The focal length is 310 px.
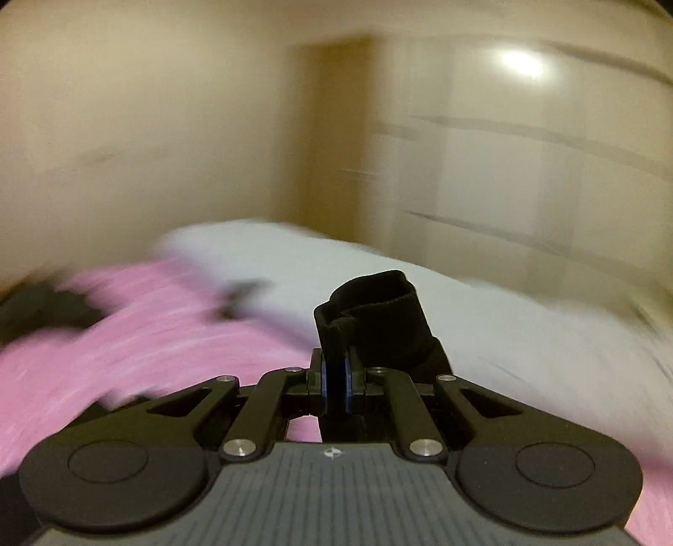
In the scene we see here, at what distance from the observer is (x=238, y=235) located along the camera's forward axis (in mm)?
1130

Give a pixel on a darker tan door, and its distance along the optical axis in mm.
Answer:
(332, 134), 2261 mm

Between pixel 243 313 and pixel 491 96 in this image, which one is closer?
pixel 243 313

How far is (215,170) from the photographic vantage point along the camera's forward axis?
2.126 m

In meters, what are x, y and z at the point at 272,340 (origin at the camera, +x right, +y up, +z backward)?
(-0.140, -0.130, -0.750)

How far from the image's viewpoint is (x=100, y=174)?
1.488 metres

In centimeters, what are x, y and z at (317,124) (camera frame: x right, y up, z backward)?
(-10.3, 132.2, -232.1)

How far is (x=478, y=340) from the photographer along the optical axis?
0.577 m

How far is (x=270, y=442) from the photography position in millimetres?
61

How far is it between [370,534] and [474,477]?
2.3cm

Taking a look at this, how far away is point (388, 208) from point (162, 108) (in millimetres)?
1715

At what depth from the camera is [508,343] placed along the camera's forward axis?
0.550 metres

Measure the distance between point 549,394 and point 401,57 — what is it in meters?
2.242

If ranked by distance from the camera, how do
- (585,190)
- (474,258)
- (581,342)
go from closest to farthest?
(581,342) → (585,190) → (474,258)

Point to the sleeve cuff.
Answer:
(374,311)

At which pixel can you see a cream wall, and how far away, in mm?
(147,125), 1606 mm

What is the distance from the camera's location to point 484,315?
0.657 metres

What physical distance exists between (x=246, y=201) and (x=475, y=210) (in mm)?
1713

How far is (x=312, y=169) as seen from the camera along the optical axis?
2.455 metres

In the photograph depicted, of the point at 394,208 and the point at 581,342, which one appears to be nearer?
the point at 581,342
